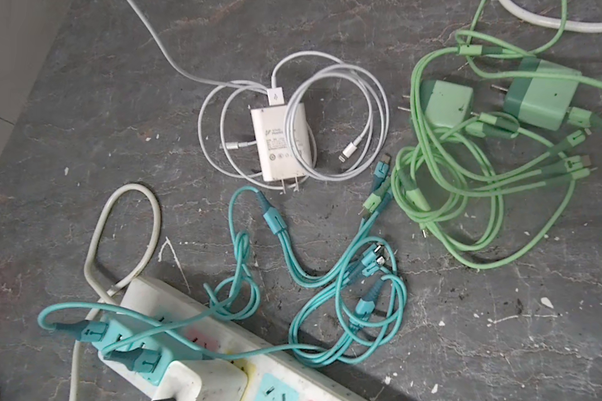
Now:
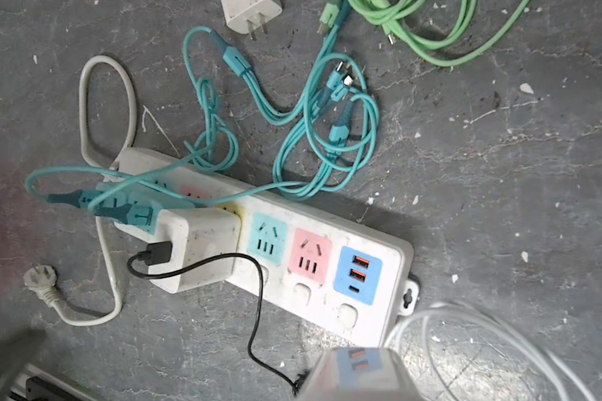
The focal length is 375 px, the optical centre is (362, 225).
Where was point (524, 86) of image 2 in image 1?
[544, 300]
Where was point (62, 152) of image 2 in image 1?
[59, 262]
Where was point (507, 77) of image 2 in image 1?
[529, 289]
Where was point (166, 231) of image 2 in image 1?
[174, 386]
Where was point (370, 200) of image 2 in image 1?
[387, 379]
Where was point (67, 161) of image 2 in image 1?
[62, 273]
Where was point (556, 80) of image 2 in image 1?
[573, 301]
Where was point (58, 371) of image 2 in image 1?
out of view
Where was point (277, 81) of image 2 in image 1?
[309, 244]
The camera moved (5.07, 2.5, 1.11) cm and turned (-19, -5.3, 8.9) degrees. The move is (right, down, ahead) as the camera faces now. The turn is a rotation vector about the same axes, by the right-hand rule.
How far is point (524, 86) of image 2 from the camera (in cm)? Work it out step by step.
Same point in image 1: (544, 300)
Lens distortion: small, but non-square pixels can throw off triangulation
Depth ≈ 24.8 cm
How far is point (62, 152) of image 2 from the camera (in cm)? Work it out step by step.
Same point in image 1: (59, 262)
Lens distortion: small
With the camera's turn undone = (59, 262) rotated by (19, 5.3, -8.9) degrees = (111, 180)
Shift in x = 111 − 62 = 49 px
Pixels from centre = 111 − 362 = -251 px
Depth = (focal length × move right − pixels from centre × move ahead) / shift = (375 × 5.07 − (-251) × 1.11) / 49 = (1901.25 − (-278.61)) / 49 = 2179.86 / 49 = 44.5 cm
